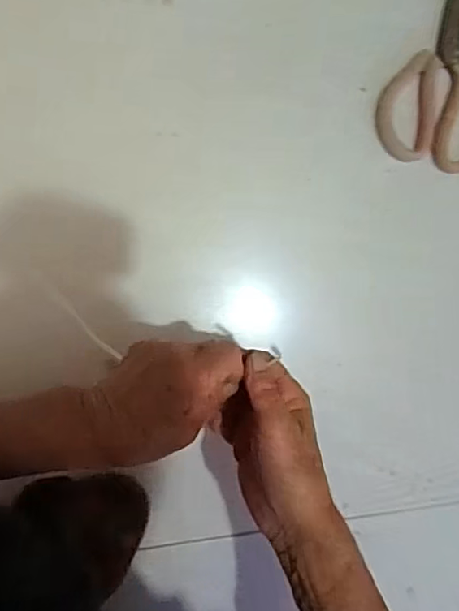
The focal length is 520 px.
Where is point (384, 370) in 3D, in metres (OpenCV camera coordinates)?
(0.138, 0.055, 0.496)

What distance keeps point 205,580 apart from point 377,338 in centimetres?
25.4

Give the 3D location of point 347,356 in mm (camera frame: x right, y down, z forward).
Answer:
(106, 43, 497)

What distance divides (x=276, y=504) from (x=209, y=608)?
0.188 metres

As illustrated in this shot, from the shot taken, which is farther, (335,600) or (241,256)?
(241,256)

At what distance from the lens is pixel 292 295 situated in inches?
19.78

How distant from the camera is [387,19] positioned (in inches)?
19.21

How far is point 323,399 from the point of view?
1.653ft

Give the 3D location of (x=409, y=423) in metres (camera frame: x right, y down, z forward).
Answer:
(0.158, 0.102, 0.499)

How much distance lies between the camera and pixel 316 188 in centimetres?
49.2

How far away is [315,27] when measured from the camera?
0.479m

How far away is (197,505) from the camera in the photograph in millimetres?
477

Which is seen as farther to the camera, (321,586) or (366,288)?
(366,288)

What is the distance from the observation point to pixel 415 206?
0.483 m

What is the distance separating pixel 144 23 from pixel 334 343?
1.154ft

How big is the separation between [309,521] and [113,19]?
1.462 ft

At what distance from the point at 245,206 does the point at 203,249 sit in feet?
0.191

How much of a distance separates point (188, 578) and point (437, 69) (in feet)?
1.674

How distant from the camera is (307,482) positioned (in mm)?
345

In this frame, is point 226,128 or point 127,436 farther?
point 226,128

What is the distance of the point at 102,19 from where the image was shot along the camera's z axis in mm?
458
